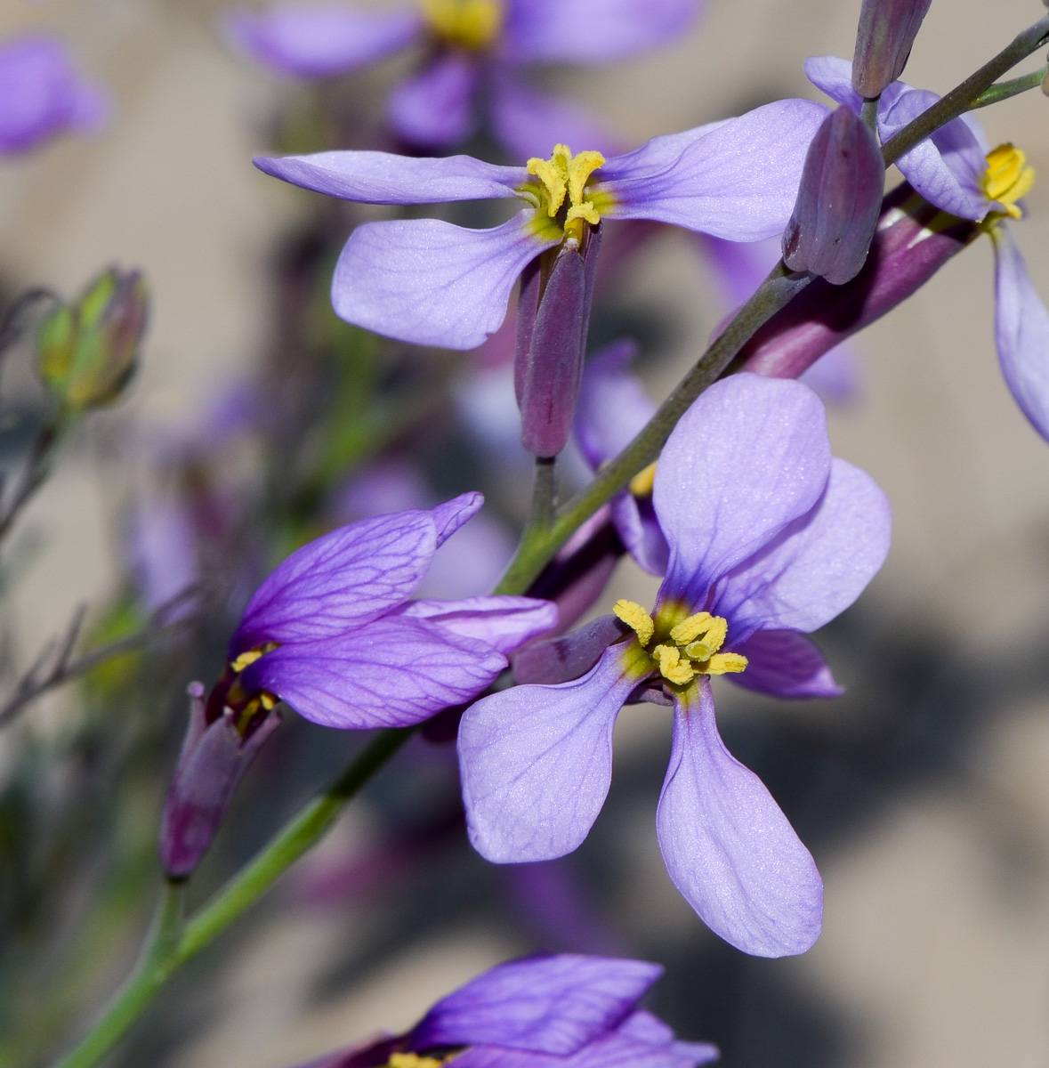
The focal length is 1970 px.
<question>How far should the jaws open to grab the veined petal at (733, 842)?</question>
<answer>0.2 inches</answer>
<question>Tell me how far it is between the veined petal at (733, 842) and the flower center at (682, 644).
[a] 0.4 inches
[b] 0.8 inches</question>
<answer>[a]</answer>
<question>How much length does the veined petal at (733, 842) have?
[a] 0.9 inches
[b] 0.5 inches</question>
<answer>[b]</answer>
